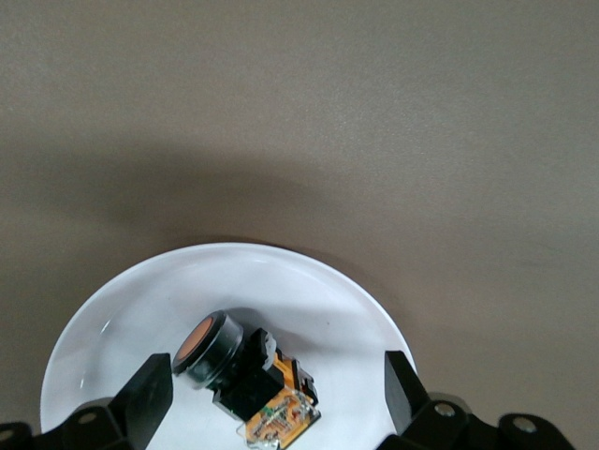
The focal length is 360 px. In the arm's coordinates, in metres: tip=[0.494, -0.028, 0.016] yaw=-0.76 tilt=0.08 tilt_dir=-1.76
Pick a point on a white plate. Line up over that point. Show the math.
White plate: pixel (323, 319)
Going straight down, the gripper lands at: (278, 339)
Error right in the image ≈ 0.024 m
Error up in the image ≈ 0.007 m
Image right, in the arm's axes = (cos(yaw), sin(yaw)) = (cos(-0.76), sin(-0.76)) = (0.725, -0.689)
Image up, in the arm's axes = (-sin(yaw), cos(yaw)) = (0.689, 0.725)
Move = error right × image right + error up × image up = 0.024 × (0.725, -0.689) + 0.007 × (0.689, 0.725) = (0.022, -0.011) m
New position = tip + move = (0.494, -0.028) + (0.022, -0.011) = (0.516, -0.039) m
Distance to move = √(0.022² + (-0.011)²) = 0.025 m
Lined up already (within 0.02 m)? 0.025 ≥ 0.02, so no
